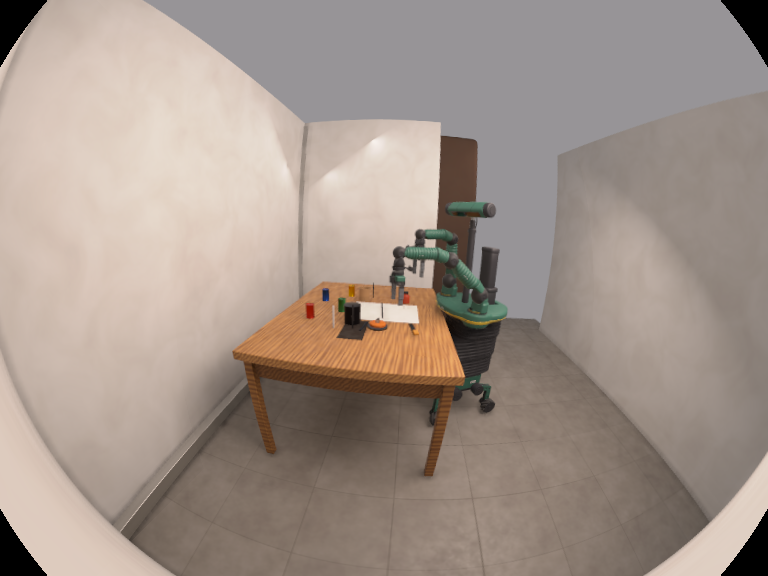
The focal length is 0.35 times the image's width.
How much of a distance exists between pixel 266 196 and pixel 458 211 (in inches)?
67.74

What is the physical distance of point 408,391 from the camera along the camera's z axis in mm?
1186

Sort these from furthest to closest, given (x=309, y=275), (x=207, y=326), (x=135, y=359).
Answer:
(x=309, y=275) → (x=207, y=326) → (x=135, y=359)

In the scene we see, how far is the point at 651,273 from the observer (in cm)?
146.0

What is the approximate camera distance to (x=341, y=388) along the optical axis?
1.213m

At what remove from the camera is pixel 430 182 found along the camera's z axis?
2.849 meters

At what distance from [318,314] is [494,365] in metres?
1.978

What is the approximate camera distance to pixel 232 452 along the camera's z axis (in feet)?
4.292

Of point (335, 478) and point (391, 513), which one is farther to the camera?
point (335, 478)

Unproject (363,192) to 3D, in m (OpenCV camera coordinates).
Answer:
(-0.236, -1.102, 2.940)

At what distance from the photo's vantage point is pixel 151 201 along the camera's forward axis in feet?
3.168

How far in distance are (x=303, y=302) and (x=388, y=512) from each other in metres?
1.528

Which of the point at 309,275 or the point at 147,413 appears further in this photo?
the point at 309,275

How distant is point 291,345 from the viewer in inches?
49.80

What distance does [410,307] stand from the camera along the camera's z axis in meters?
1.950

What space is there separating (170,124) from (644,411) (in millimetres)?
3921

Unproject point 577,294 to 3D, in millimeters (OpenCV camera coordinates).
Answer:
(2359, 79, 2663)

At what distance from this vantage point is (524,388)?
85.83 inches

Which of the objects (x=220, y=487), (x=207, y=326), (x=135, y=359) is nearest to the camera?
(x=135, y=359)

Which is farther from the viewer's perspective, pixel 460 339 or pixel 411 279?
pixel 411 279

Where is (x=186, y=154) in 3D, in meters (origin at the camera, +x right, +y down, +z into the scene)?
(-1.176, -0.795, 1.143)

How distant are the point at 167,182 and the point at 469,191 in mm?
2998

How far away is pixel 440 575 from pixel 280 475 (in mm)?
1041
